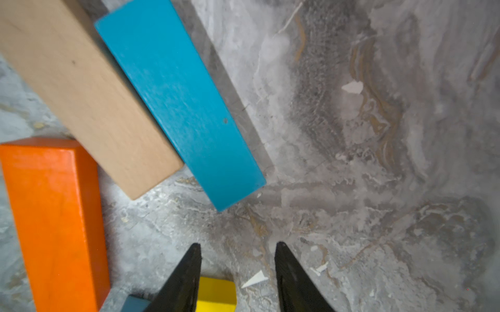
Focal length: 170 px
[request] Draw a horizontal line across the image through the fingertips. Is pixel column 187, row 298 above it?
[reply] no
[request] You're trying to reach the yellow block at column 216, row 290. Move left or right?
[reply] left
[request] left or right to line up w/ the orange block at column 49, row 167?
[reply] left
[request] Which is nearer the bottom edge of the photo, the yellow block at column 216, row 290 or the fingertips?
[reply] the yellow block at column 216, row 290
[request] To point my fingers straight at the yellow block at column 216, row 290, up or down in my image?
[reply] down
